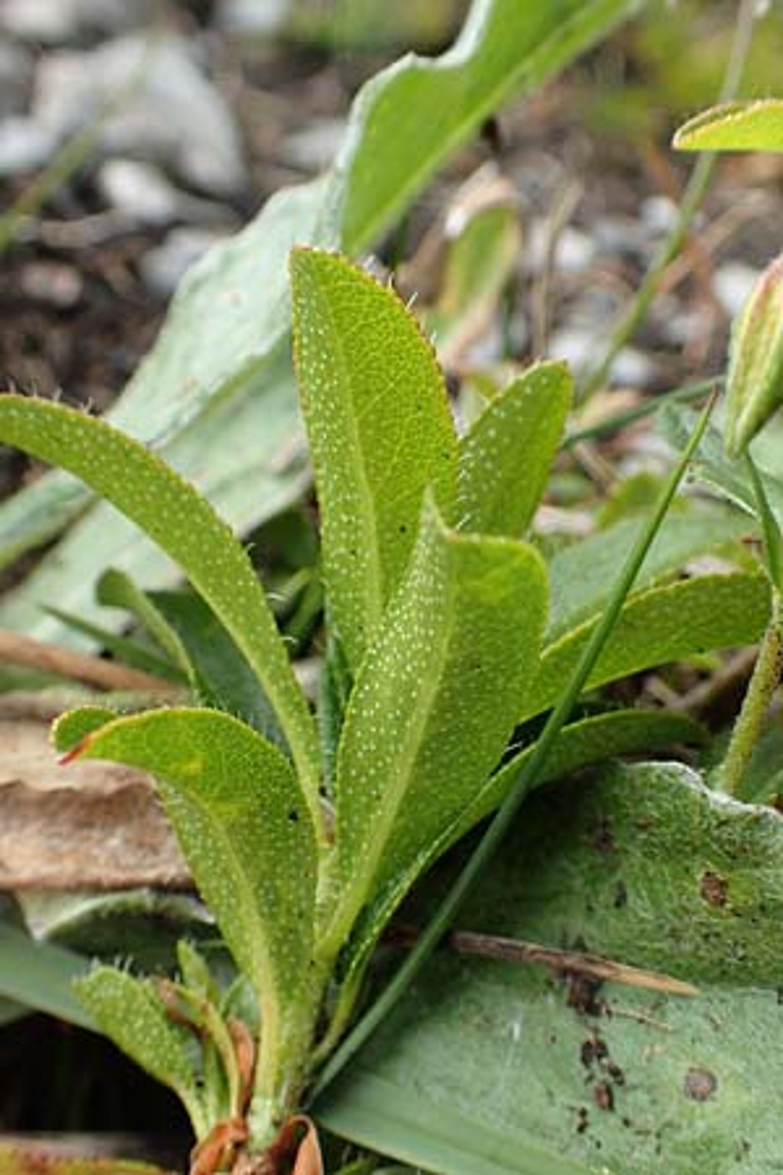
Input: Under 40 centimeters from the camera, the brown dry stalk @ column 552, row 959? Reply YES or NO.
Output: YES
